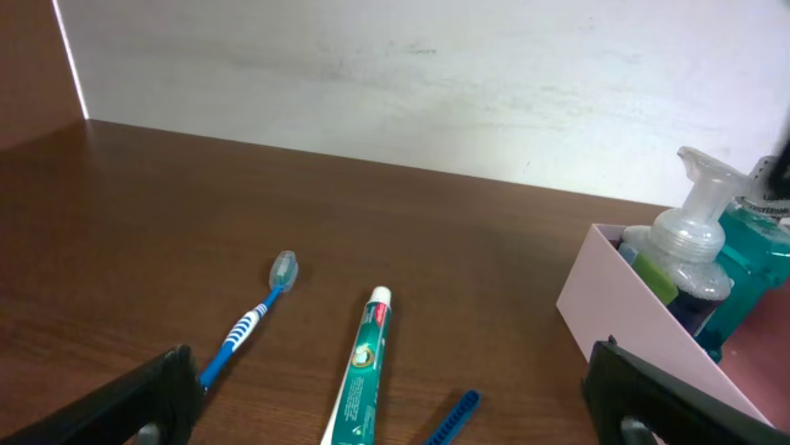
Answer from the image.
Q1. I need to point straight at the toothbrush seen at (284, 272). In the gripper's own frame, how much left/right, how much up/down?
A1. left 9.7 centimetres, down 11.9 centimetres

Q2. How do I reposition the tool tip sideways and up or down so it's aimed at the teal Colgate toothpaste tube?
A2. left 2.6 centimetres, down 14.4 centimetres

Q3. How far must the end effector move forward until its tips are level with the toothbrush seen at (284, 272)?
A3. 22.3 centimetres

